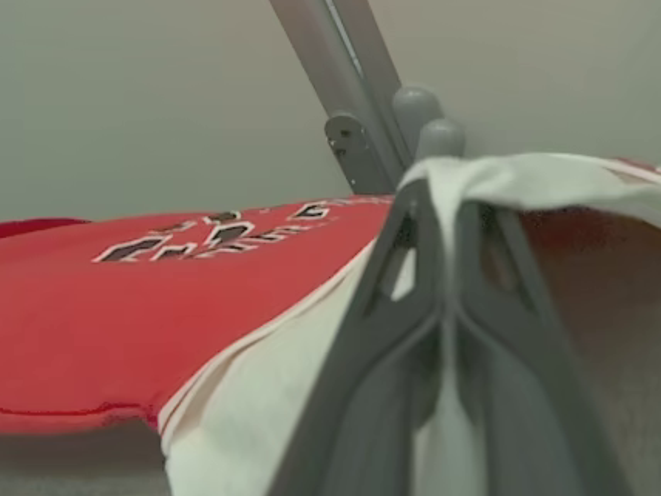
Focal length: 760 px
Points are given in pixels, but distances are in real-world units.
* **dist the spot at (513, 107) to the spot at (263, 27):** 0.206 m
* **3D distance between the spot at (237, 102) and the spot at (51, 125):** 0.190 m
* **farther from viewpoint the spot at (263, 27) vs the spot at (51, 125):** The spot at (51, 125)
